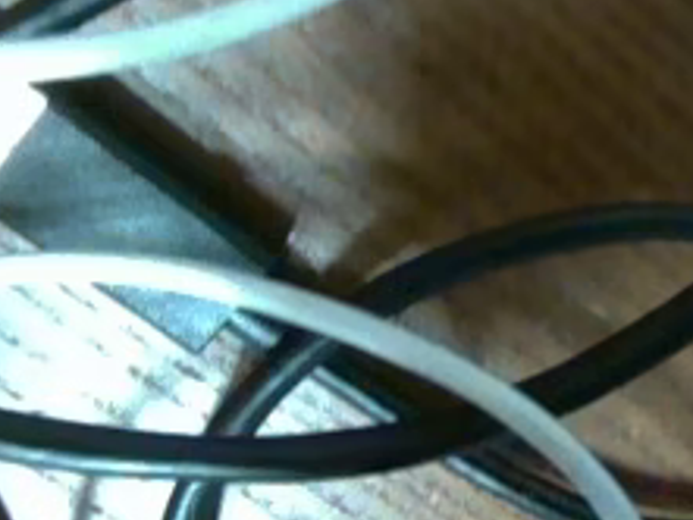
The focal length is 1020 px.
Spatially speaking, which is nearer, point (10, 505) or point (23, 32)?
point (23, 32)

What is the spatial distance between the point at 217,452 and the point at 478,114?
0.147ft

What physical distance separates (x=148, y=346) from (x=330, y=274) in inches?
0.87

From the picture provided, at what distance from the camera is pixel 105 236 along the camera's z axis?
4.58 inches

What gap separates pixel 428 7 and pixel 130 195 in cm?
3.7

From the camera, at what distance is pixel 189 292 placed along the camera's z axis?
0.111 m

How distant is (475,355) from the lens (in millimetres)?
120

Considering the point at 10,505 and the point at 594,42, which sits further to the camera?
the point at 10,505

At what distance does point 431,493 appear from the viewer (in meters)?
0.126

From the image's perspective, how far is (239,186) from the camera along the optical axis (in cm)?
11.5

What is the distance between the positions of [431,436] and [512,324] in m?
0.017

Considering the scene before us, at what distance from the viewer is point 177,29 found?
0.333ft

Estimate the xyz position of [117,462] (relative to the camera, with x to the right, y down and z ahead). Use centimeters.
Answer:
(-2.2, 2.1, 11.2)

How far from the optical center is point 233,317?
11.8cm

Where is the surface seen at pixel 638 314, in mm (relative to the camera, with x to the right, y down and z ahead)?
(34, 7, 116)

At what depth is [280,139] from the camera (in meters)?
0.113

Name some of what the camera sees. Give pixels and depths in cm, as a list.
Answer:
- dark plug (105, 186): 11.3 cm
